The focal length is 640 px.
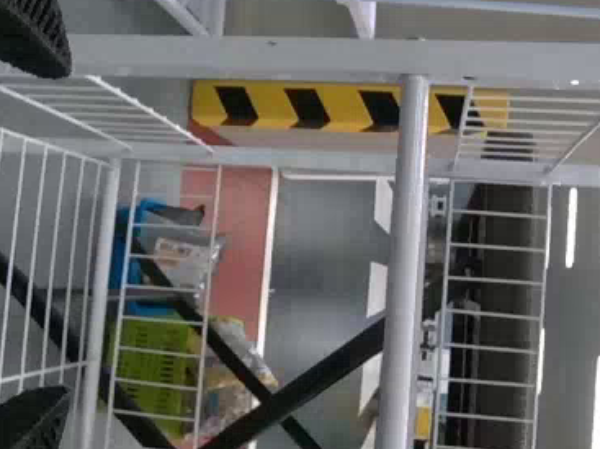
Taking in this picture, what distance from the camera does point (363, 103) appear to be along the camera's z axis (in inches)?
62.88

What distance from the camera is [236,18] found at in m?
1.686

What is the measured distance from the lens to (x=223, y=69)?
0.939 ft

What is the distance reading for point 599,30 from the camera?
1.465 metres

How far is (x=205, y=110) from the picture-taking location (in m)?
1.693

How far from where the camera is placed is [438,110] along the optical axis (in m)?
1.568
